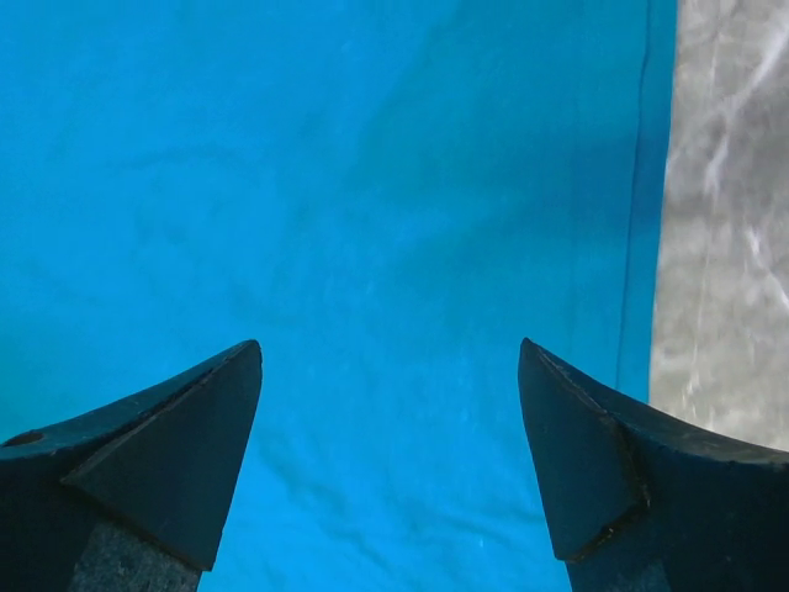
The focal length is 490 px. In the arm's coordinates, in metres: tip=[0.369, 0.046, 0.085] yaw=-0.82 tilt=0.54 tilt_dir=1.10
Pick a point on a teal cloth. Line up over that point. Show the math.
Teal cloth: pixel (385, 190)
Spot straight below the gripper: (426, 277)
Gap right in the picture ≈ -0.018 m
Gap up in the picture ≈ 0.038 m
Picture right, in the arm's axes = (cos(yaw), sin(yaw)) = (cos(-0.82), sin(-0.82)) = (0.682, -0.731)
Picture up, in the arm's axes = (-sin(yaw), cos(yaw)) = (0.731, 0.682)
Move = gap right × picture right + gap up × picture up = -0.018 × (0.682, -0.731) + 0.038 × (0.731, 0.682) = (0.016, 0.039) m
Target = tip + move = (0.369, 0.046) + (0.016, 0.039) = (0.385, 0.085) m
Distance to move = √(0.016² + 0.039²) = 0.042 m
Lined up before the move (within 0.02 m)? 0.042 ≥ 0.02, so no
